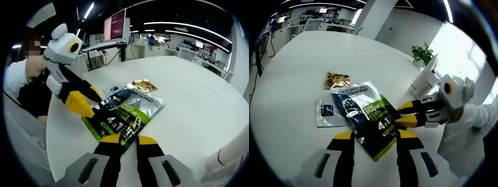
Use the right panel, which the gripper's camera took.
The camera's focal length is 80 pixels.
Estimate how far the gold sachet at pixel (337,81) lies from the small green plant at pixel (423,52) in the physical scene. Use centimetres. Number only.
104.8

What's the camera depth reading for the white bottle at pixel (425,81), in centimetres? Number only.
25.3

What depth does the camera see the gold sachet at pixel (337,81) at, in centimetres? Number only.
18.9

